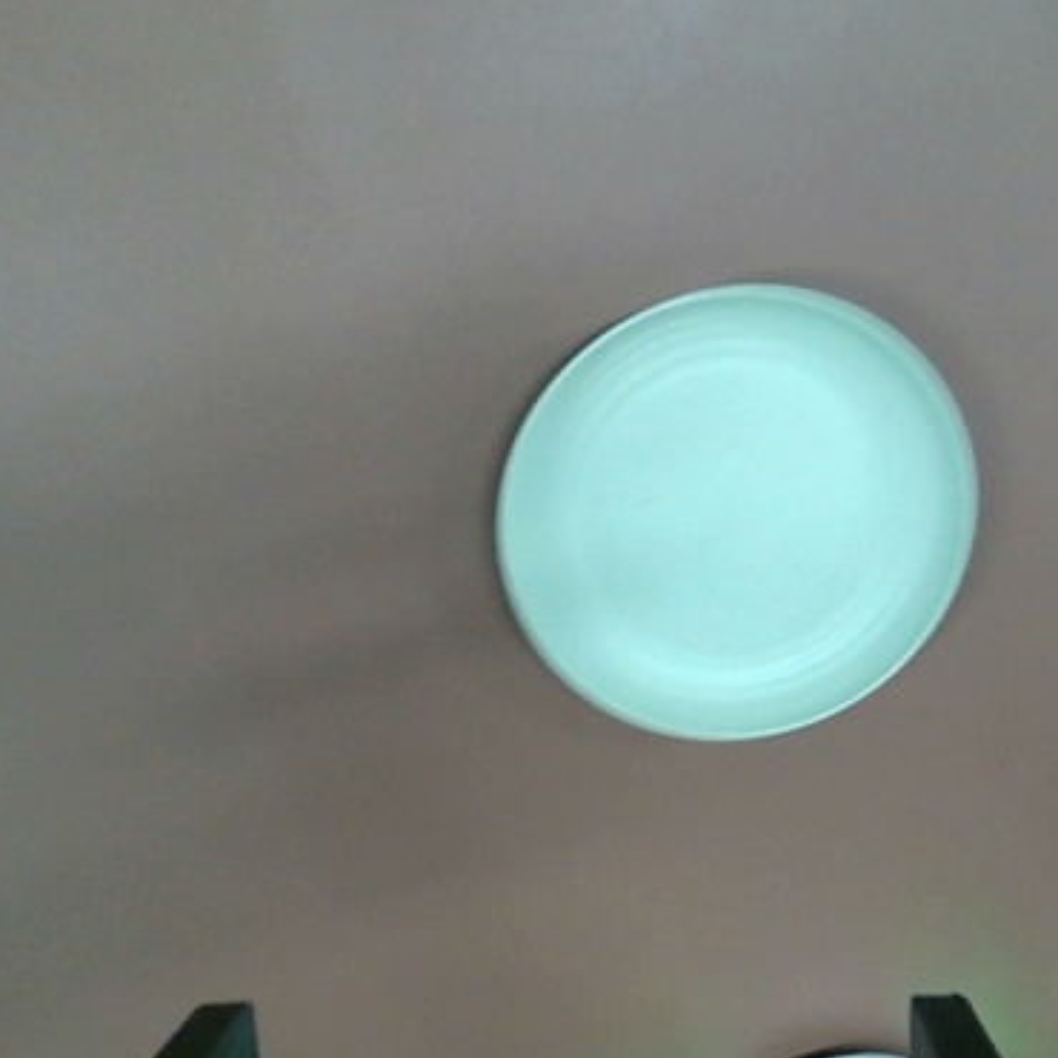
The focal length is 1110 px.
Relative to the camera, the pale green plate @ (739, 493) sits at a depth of 21.2 inches.
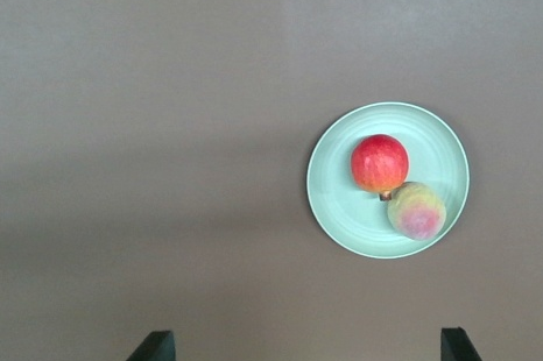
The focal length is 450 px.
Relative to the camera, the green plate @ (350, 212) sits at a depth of 26.0 inches.
